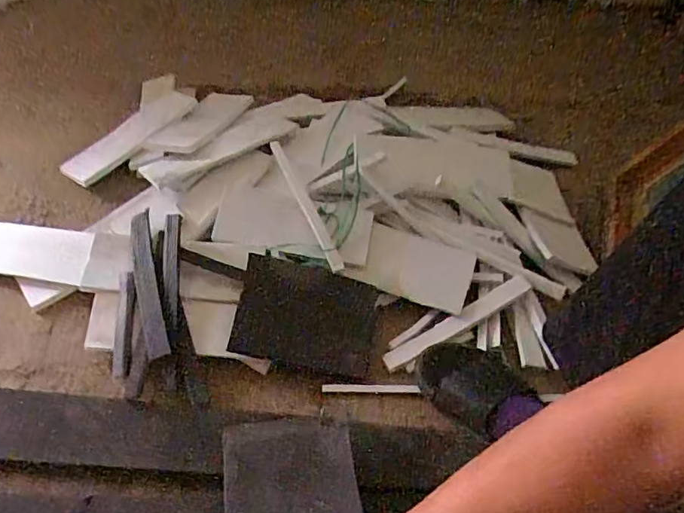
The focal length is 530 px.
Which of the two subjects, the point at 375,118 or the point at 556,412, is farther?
the point at 375,118

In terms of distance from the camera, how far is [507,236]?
847mm

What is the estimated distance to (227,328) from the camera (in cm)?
76.5

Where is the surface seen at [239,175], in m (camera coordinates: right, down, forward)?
(-0.178, -0.134, 0.916)

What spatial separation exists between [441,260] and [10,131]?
81.5 centimetres

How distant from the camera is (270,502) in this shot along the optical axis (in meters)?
0.627

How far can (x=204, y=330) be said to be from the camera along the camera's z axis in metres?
0.760

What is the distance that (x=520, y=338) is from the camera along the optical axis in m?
0.806

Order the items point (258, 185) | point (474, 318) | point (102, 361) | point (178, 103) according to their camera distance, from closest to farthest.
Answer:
1. point (102, 361)
2. point (474, 318)
3. point (258, 185)
4. point (178, 103)

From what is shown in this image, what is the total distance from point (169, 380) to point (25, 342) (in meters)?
0.231

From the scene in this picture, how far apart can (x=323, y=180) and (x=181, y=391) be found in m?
0.406

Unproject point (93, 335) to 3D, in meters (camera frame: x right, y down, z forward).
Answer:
(-0.369, 0.117, 0.753)

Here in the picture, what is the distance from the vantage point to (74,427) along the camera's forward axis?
0.676 meters

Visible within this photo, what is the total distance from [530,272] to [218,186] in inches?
20.67

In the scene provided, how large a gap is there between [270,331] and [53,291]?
34.5cm

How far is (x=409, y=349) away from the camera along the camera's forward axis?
78.2 cm

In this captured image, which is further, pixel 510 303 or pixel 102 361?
pixel 510 303

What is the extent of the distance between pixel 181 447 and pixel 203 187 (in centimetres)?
44.4

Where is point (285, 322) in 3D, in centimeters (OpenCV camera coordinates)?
(-8.6, 10.0, 78.6)

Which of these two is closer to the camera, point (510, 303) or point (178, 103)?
point (510, 303)

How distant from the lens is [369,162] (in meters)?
0.892

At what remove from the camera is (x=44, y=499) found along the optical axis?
0.617 m

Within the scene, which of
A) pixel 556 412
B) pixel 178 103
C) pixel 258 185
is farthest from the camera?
pixel 178 103
